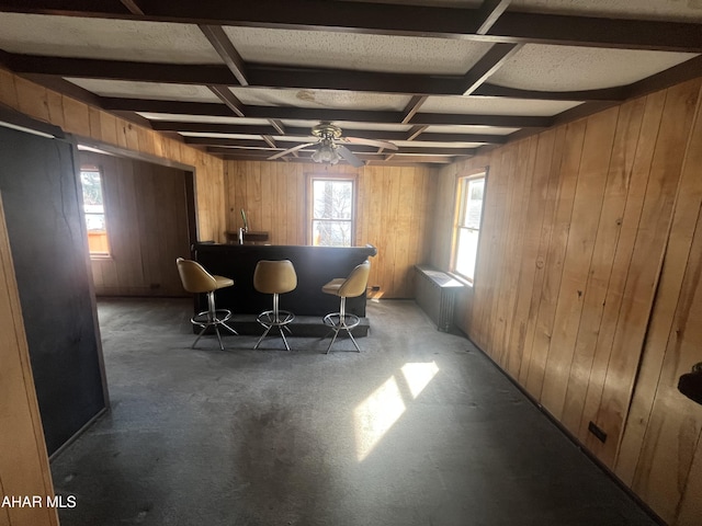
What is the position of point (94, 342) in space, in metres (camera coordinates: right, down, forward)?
(-1.83, 0.57, 2.08)

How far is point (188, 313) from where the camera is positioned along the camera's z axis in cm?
424

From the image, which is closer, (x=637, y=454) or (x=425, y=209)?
(x=637, y=454)

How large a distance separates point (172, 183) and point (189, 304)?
1.94 meters

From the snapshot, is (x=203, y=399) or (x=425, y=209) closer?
(x=203, y=399)

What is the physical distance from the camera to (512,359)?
272 centimetres

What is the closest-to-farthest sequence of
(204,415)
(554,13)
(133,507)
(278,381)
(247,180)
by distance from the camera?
(554,13) → (133,507) → (204,415) → (278,381) → (247,180)

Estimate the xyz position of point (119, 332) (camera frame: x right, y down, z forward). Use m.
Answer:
(-2.83, 0.85, 3.56)

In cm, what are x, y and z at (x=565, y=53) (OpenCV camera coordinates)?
(96, -94, 130)

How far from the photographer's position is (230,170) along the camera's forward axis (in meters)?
4.83

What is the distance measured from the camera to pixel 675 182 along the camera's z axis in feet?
4.70

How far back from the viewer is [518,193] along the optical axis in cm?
268

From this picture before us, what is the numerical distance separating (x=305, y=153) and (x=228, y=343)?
279 cm

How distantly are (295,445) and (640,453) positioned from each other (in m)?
1.96

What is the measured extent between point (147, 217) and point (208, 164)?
1416 millimetres

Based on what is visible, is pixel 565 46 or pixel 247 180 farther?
pixel 247 180

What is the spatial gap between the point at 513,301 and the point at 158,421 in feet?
10.1

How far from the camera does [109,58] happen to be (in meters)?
1.52

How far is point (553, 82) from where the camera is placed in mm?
1614

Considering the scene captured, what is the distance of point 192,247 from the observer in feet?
11.1

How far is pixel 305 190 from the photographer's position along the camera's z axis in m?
4.91

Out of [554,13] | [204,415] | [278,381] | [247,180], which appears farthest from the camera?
[247,180]

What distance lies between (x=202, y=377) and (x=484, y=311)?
9.70ft
